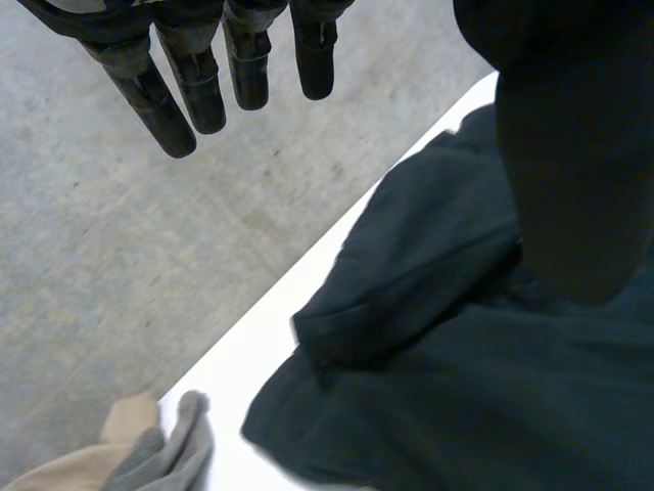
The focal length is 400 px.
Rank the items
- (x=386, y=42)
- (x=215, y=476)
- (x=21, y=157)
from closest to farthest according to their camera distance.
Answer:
(x=215, y=476)
(x=21, y=157)
(x=386, y=42)

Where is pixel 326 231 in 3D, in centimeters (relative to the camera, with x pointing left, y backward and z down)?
(0.3, -75.3, -3.2)

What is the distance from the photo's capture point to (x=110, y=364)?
0.594m

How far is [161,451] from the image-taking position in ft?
1.395

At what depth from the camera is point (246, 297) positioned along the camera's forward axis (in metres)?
0.687

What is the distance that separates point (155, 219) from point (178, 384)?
260 millimetres

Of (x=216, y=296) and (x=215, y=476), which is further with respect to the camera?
(x=216, y=296)

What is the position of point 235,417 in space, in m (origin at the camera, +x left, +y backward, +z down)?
(0.102, -0.442, 0.187)

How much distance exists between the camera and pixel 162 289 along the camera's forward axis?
623 mm

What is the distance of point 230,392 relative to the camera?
496mm

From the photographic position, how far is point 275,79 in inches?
27.18

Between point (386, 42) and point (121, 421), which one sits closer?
point (121, 421)

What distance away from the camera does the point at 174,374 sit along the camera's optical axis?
0.638 m

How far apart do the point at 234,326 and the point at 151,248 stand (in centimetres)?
18.3

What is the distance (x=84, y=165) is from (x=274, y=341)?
36.7 cm

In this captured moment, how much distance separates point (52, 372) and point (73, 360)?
0.093 feet

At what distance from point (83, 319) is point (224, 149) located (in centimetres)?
33.2

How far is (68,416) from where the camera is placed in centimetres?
57.3

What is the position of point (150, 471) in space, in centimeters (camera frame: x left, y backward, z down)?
(18.1, -40.6, 22.7)

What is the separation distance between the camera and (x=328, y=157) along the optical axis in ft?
2.452

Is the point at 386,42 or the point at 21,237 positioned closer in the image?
the point at 21,237

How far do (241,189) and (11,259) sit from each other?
1.090 ft

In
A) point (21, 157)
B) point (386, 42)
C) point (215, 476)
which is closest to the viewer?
point (215, 476)
